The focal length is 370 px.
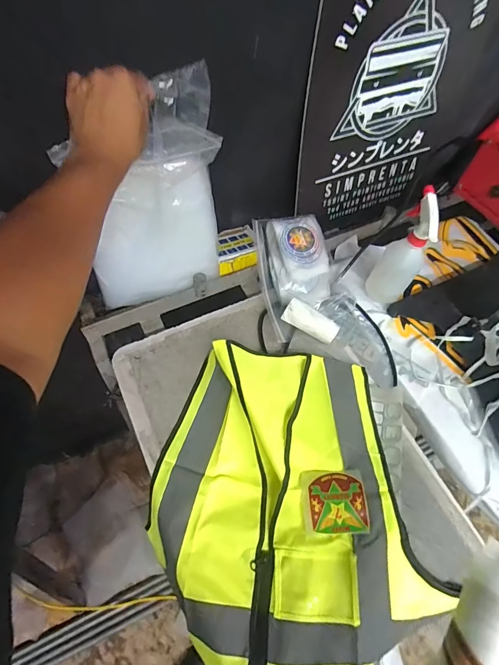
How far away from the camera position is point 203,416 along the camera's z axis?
61.3 centimetres

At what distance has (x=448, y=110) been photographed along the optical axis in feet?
2.535

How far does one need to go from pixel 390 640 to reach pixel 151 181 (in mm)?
688

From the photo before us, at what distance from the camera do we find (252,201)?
751 mm

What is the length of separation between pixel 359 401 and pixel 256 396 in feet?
0.575

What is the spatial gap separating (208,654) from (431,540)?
34.6 cm

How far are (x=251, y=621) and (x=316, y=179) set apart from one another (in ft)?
2.470

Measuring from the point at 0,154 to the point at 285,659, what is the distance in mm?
739

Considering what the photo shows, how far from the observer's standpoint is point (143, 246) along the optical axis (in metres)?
0.618

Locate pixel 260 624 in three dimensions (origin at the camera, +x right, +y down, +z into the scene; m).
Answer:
(0.015, 0.377, 0.475)

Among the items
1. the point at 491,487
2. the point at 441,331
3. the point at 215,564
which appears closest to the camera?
the point at 215,564

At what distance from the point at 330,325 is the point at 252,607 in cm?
44.0

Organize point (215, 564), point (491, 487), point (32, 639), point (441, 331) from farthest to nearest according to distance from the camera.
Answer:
1. point (32, 639)
2. point (441, 331)
3. point (491, 487)
4. point (215, 564)

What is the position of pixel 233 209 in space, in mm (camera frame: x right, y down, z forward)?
(-32, -249, 746)

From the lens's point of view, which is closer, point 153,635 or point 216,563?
point 216,563

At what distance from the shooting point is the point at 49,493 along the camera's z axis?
122.4 centimetres

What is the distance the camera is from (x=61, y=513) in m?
1.240

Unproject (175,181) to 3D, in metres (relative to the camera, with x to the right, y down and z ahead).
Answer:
(-0.109, -0.223, 0.544)

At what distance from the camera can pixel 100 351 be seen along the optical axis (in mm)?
702

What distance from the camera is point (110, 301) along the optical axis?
28.17 inches

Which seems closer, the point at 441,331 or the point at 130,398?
the point at 130,398

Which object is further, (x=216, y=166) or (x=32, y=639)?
(x=32, y=639)

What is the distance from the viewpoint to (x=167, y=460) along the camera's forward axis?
576mm
